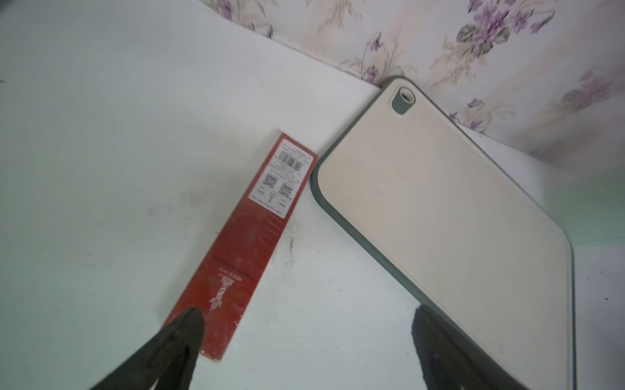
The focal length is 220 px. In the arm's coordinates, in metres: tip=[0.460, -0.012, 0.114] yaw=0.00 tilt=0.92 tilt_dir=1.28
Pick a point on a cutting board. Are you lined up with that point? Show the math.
Cutting board: at (409, 184)
Where the gripper would land if it went straight down: (266, 303)
Error right in the picture ≈ 0.178 m
Error up in the picture ≈ 0.131 m
Picture right, in the arm's axes = (cos(yaw), sin(yaw)) = (cos(0.00), sin(0.00)) = (1.000, 0.000)
Picture up, in the arm's axes = (-sin(yaw), cos(yaw)) = (0.000, 1.000)
Move = error right · picture right + error up · picture up = 0.178 · (1.000, 0.000) + 0.131 · (0.000, 1.000) = (0.178, 0.131) m
New position = tip + move = (0.460, -0.012) + (0.178, 0.131) = (0.638, 0.119) m
Distance to move = √(0.178² + 0.131²) = 0.221 m
Lined up (within 0.02 m)? 0.221 ≥ 0.02, so no
